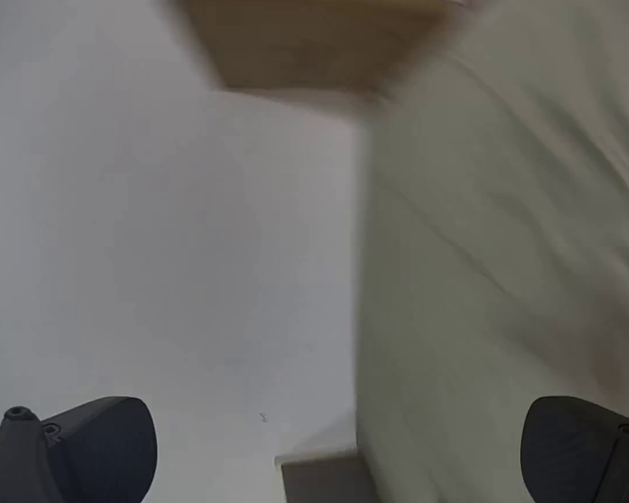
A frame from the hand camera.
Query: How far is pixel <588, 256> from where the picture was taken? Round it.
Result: 22 centimeters
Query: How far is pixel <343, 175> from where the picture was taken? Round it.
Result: 102 centimeters
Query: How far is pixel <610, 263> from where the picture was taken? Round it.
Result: 20 centimeters
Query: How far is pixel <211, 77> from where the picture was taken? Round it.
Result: 93 centimeters
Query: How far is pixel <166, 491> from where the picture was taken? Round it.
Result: 130 centimeters
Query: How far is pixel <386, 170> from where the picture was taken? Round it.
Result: 65 centimeters
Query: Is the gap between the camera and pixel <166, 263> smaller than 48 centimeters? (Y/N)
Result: N
